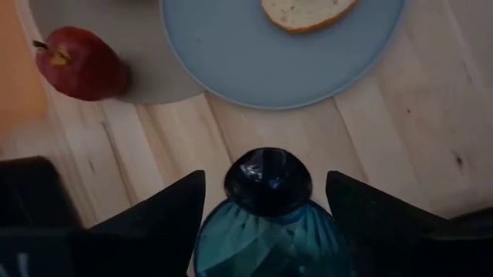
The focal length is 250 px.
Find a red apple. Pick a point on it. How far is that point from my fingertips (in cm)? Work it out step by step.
Where the fingertips would meet: pixel (271, 184), depth ≈ 11.0 cm
Red apple: pixel (81, 66), depth ≈ 24.5 cm
Forward = object depth − fingertip depth = 24.5 − 11.0 = 13.5 cm
Right of the fingertips ≈ -17.6 cm
Down from the fingertips ≈ -9.3 cm
Total distance = √(forward² + right² + down²) = √(13.5² + (-17.6)² + (-9.3)²) = 24.1 cm
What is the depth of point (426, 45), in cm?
26.1
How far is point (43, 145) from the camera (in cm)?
34.6
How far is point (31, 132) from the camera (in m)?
0.350
